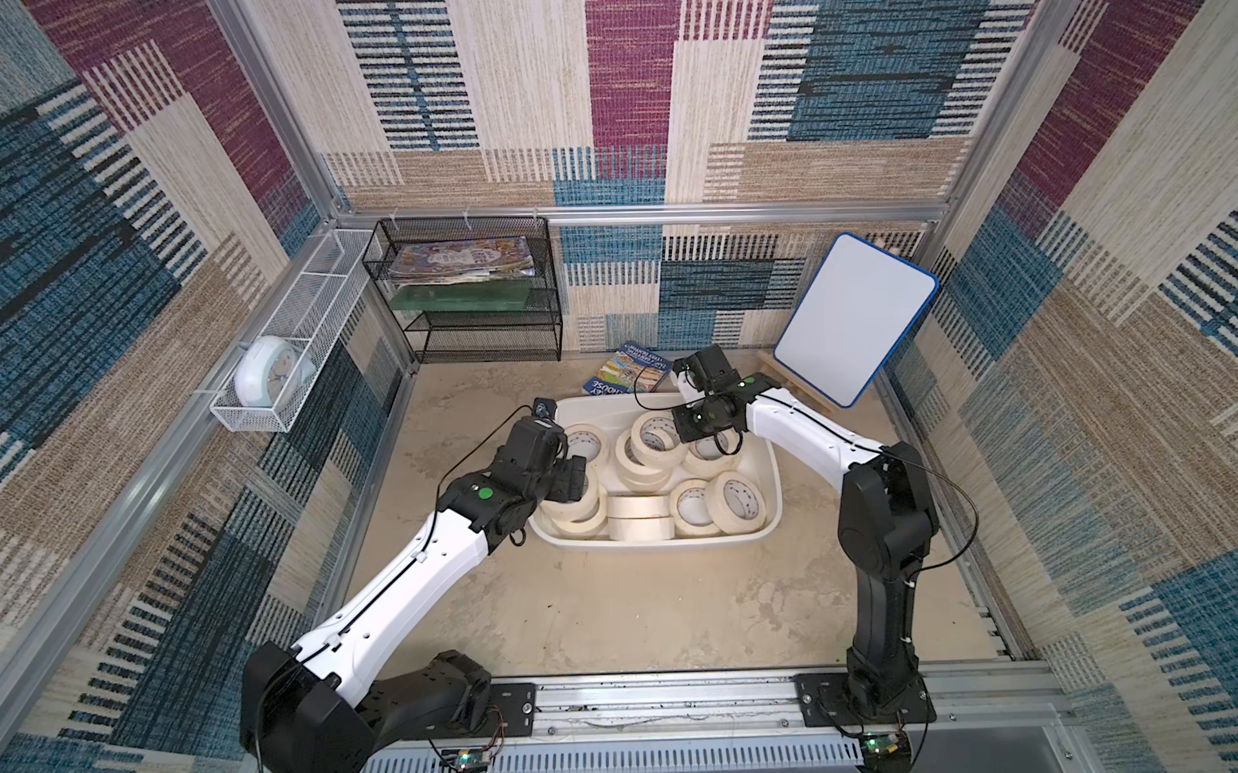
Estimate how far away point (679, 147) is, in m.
0.887
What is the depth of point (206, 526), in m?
0.663
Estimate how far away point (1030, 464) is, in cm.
81.1
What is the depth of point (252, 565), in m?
0.744
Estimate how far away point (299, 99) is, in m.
0.812
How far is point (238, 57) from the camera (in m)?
0.736
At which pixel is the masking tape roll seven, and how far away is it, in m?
(638, 505), 0.873 m
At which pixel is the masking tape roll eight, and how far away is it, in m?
(619, 527), 0.852 m
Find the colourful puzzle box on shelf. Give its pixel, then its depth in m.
(422, 261), 0.860 m
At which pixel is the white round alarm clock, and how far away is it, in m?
(268, 375), 0.631 m
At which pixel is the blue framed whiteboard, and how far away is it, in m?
(860, 310), 0.889 m
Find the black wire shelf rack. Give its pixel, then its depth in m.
(466, 292), 1.031 m
